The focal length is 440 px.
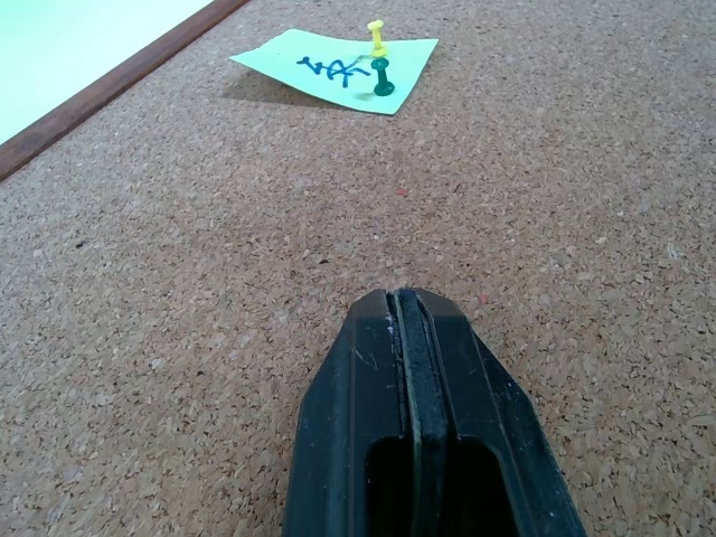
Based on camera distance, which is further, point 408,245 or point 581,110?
point 581,110

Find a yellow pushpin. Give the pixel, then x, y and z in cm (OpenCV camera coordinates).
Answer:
(376, 28), at (0.8, -10.5, 18.6)

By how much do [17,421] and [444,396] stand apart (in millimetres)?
102

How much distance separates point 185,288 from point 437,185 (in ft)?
0.266

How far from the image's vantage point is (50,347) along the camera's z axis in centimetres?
11.4

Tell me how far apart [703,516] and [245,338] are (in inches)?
3.90

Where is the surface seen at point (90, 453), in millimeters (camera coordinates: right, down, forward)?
(-59, 40, 96)

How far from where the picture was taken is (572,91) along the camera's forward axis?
15.9 centimetres

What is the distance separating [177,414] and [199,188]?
79 millimetres

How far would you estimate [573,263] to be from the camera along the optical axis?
0.370ft

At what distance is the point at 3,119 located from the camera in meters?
0.194

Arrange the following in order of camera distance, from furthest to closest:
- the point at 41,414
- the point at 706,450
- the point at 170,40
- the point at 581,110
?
the point at 170,40, the point at 581,110, the point at 41,414, the point at 706,450

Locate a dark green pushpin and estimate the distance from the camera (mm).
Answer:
(383, 83), 175 mm

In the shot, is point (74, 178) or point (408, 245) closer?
point (408, 245)

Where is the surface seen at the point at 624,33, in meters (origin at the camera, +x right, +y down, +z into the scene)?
(0.112, -0.100, 0.180)

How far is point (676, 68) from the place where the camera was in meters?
0.161

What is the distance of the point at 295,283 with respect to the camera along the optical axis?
11.9 cm

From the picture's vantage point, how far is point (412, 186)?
138 mm

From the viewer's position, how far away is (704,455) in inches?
3.24
